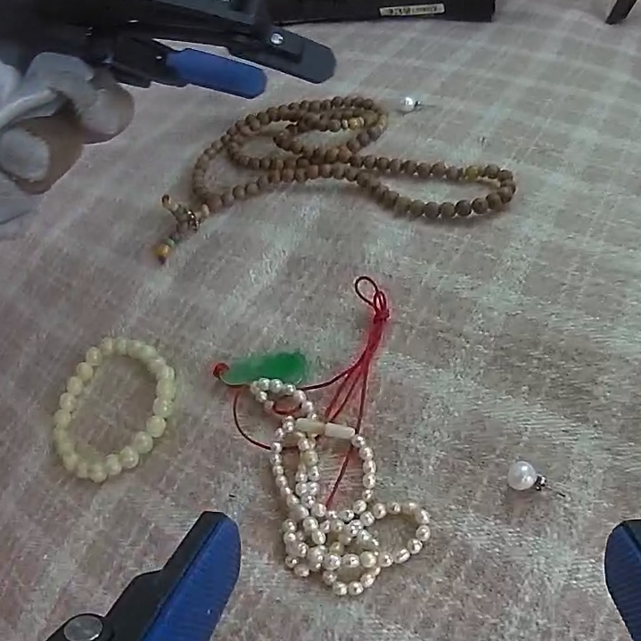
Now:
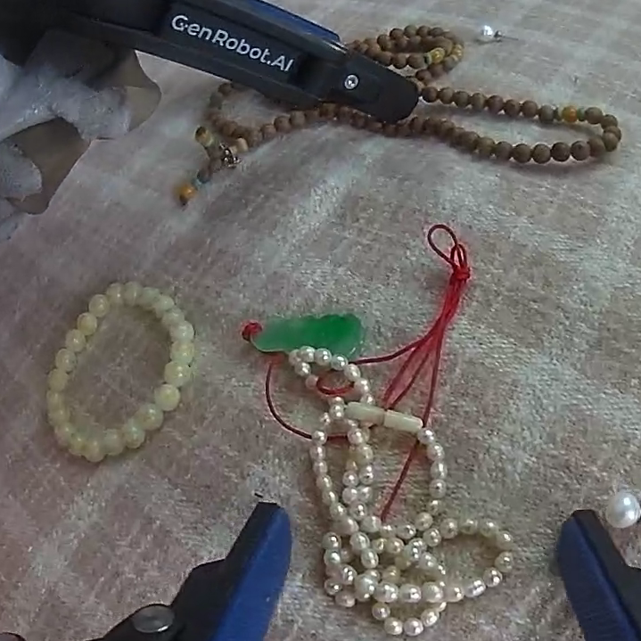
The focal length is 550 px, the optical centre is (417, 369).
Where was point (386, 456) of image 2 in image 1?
[328, 459]
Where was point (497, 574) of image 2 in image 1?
[417, 543]
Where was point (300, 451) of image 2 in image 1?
[262, 460]
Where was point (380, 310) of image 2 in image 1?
[320, 348]
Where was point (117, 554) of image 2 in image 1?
[120, 553]
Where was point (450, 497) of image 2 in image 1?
[379, 487]
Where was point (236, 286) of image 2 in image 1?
[206, 336]
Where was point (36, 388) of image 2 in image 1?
[43, 427]
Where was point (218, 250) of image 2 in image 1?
[191, 308]
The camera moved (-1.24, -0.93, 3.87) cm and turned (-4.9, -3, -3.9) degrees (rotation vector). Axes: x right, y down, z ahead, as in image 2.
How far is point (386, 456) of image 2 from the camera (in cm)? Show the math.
Same point in image 1: (328, 459)
Lens distortion: small
With the camera's turn undone = (328, 459) rotated by (4.9, 3, 3.9) degrees = (354, 406)
Disparity in y = 406 − 456 = -50 px
Pixels from centre = 406 − 369 = 37 px
Depth = (focal length × move down − pixels from centre × move ahead) / disparity = (550 × (-0.93) − 37 × 3.87) / (-50) = (-511.5 − 143.19) / (-50) = -654.69 / (-50) = 13.1 cm
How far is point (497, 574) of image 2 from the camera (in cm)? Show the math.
Same point in image 1: (417, 543)
Lens distortion: too large to triangulate
Depth by eye ≈ 11.5 cm
